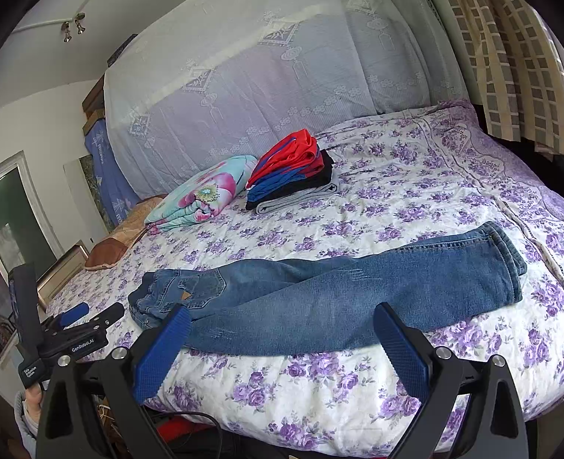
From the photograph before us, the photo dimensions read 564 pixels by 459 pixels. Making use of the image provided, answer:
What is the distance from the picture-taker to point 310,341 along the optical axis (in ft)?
0.765

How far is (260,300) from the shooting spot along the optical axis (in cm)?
27.5

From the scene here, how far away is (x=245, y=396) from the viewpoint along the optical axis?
0.656 feet

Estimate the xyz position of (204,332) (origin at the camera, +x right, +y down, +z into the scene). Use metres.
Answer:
(-0.107, 0.142, 0.281)

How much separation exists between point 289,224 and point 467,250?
0.389 meters

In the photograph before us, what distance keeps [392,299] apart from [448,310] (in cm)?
7.0

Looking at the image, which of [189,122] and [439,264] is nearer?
[439,264]

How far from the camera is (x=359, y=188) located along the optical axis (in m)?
0.569

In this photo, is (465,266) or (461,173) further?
(461,173)

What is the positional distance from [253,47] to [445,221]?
0.997m

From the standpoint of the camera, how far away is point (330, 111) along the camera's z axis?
0.814 metres

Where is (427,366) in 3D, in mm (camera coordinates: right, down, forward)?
(51, 47, 57)

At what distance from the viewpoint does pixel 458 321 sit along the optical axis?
0.174m

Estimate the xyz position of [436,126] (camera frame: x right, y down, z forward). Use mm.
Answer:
(529, -361, 595)

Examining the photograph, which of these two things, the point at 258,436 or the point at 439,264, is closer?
the point at 258,436

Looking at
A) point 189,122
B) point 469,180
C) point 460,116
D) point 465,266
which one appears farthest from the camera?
point 189,122

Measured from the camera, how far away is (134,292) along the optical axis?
39.1 cm

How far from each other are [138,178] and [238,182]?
2.680 feet

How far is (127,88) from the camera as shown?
3.113 ft

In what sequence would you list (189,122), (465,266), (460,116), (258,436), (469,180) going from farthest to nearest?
(189,122) → (460,116) → (469,180) → (465,266) → (258,436)

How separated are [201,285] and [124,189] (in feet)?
4.787

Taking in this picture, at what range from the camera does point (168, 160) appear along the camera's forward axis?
113.5cm

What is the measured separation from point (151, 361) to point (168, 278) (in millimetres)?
408
